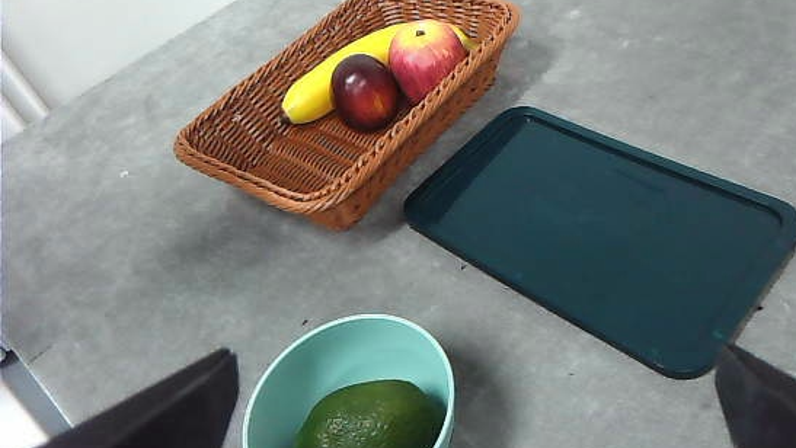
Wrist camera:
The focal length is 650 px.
Must the end effector translate rightward to align with the avocado @ (370,432)? (yes/no)

No.

how far from the teal bowl @ (278,394) are the gripper tips right now
(in inches) Digits only.

11.7

How far is the dark tray @ (611,236) beyond where the jaws currently end, along the gripper axis, in inches? Digits only.

13.2

